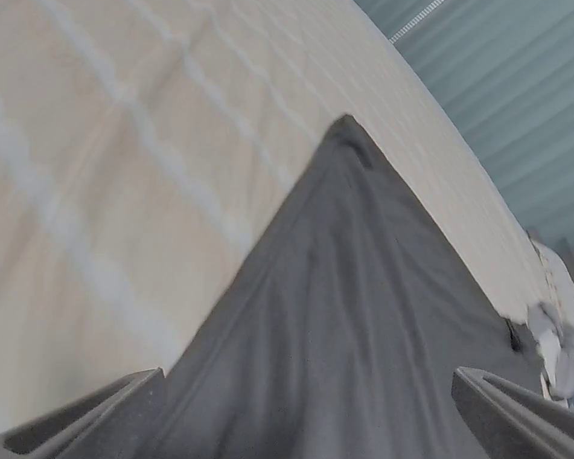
Measure how far pixel x=544, y=5 and pixel x=572, y=273 are from each other. Use cm. Reply in plain English.
=> Measured point to point, pixel x=544, y=5 and pixel x=572, y=273 are 144.8 centimetres apart.
I want to know how far pixel x=381, y=357 is from the camera. Use cm. Reply in plain English.
=> From the viewpoint of this photo, pixel x=381, y=357 is 21.0 centimetres away.
How far is pixel x=223, y=67 away from pixel x=533, y=190 (cm)? Reply in plain English.
=> distance from pixel x=223, y=67 to pixel x=533, y=190 is roughly 190.0 centimetres
Report the depth value at pixel x=544, y=5. Use cm. Reply in plain English.
=> The z-distance from the camera to pixel x=544, y=5 is 96.7 centimetres.
Compute the depth of pixel x=119, y=401 in camera coordinates. Use cm. Reply in plain English.
=> Pixel x=119, y=401 sits 7.2 centimetres from the camera.
Give me the direct distance from pixel x=388, y=145 to pixel x=381, y=357. Use cm. Reply in plain English.
=> The actual distance between pixel x=388, y=145 and pixel x=381, y=357 is close to 31.8 centimetres.
Depth estimate for pixel x=572, y=273, please. Use cm. Reply in plain English.
=> The range from the camera to pixel x=572, y=273 is 137.8 centimetres.
